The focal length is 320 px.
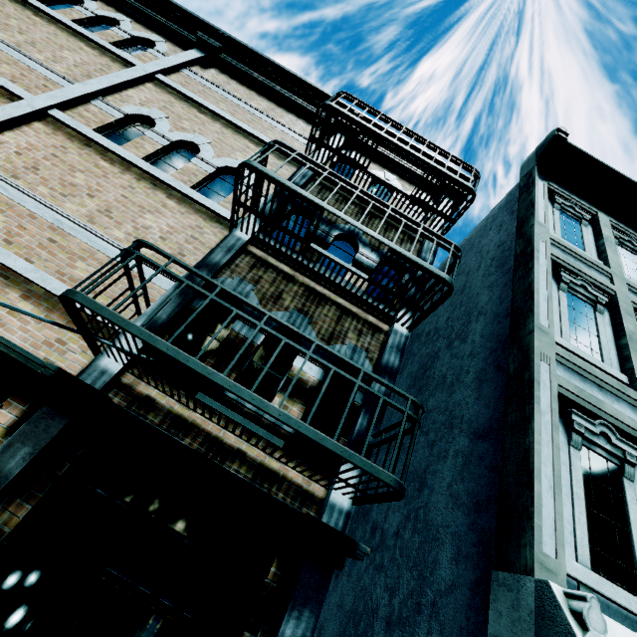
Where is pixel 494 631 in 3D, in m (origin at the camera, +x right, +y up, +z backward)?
(1.58, -2.81, -2.86)

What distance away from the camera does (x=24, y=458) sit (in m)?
2.89

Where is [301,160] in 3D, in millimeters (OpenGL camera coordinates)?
(-246, 2229, -4500)

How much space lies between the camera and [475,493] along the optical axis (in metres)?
4.08

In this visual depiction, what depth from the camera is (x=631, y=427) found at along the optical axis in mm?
4195

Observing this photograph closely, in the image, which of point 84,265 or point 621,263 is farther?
point 621,263

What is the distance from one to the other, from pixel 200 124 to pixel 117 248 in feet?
12.0

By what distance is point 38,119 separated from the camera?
17.2ft

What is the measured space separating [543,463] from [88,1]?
12.8 metres

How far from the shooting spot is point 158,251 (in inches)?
119

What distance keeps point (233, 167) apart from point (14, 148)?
325cm

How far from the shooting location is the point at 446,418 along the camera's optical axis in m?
5.66

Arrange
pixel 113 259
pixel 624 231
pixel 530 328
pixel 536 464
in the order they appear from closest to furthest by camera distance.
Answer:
1. pixel 113 259
2. pixel 536 464
3. pixel 530 328
4. pixel 624 231

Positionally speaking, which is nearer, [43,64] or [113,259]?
[113,259]

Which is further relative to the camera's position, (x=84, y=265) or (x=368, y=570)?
(x=368, y=570)

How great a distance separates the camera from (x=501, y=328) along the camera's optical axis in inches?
221

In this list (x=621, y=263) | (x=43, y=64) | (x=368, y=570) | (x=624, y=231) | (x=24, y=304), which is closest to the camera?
(x=24, y=304)

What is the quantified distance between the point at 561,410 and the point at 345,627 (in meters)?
4.70

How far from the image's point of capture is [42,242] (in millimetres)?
4164

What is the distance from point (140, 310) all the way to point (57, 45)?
673 centimetres

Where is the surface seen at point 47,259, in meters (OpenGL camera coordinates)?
(-3.47, 0.76, -4.07)

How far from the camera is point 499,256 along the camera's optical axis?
733 centimetres

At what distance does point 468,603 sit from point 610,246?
7.55 meters
